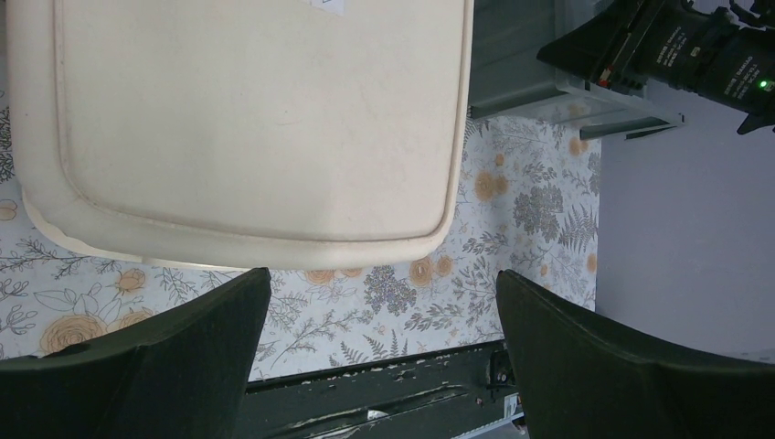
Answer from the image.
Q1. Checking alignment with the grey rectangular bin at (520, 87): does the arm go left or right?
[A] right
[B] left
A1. [A]

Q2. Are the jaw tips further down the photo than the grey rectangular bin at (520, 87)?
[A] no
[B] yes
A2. [B]

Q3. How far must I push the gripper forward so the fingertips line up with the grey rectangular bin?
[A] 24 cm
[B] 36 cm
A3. [B]

